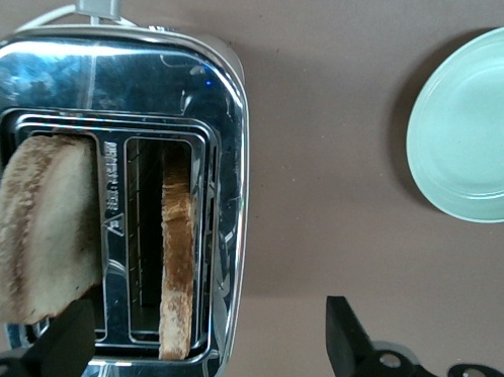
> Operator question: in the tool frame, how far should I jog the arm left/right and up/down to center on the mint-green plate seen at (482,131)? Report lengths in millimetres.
You'd move 259 mm right and 69 mm up.
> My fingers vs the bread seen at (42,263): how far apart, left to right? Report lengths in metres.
Something like 0.087 m left.
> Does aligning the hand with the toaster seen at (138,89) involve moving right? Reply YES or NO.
NO
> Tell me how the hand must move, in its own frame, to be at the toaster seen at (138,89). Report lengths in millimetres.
It's 40 mm left, 94 mm up and 45 mm forward in the gripper's frame.
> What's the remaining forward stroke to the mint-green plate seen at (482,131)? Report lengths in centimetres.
Estimated 23.8 cm.
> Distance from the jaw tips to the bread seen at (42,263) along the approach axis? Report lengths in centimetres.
3.0 cm or so.
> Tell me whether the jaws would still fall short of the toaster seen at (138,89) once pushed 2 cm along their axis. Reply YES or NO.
YES
